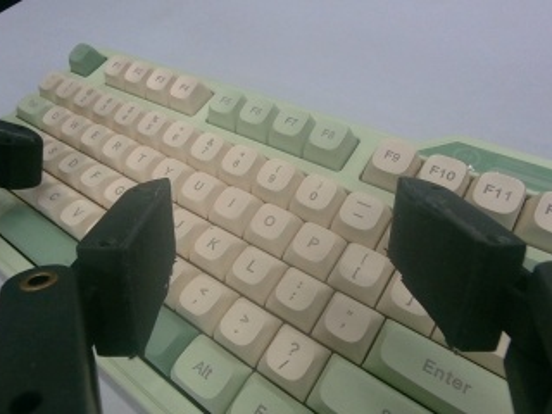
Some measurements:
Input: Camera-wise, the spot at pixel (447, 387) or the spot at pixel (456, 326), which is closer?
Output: the spot at pixel (456, 326)
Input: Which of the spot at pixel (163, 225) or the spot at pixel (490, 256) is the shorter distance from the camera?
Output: the spot at pixel (490, 256)
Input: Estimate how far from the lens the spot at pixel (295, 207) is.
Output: 14.8 cm
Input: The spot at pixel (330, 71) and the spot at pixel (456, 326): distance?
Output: 20.9 cm
